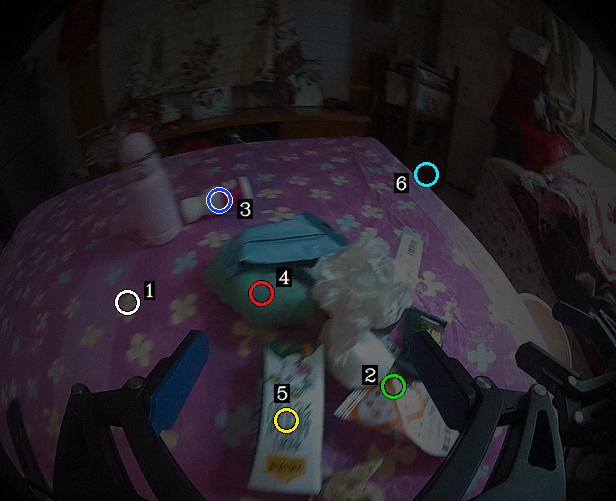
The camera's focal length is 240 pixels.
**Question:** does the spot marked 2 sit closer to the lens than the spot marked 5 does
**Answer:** nope

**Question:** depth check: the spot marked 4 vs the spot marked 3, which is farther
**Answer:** The more distant is the spot marked 3.

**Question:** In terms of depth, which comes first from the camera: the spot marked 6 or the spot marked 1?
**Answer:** I'd say the spot marked 1.

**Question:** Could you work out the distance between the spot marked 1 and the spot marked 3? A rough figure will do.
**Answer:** Straight line: 8 inches.

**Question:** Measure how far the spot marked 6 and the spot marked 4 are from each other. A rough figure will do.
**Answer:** It's about 58 inches.

